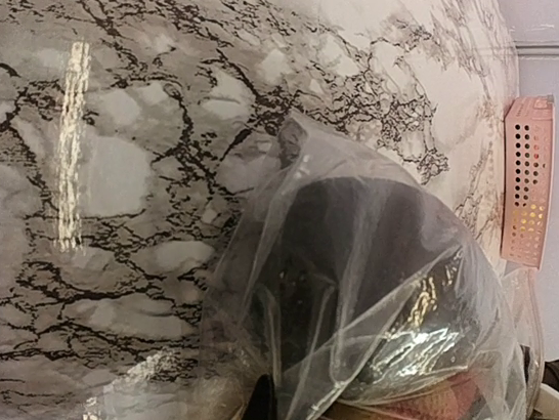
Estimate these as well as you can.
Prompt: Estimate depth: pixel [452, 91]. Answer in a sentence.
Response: The distance from the camera to pixel [452, 91] is 25.4 centimeters.

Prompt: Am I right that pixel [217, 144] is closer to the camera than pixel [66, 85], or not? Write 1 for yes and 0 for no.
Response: 0

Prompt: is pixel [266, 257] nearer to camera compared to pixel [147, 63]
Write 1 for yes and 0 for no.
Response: 0

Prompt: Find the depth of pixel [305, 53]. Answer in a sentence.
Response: Judging by eye, pixel [305, 53] is 12.6 centimeters from the camera.

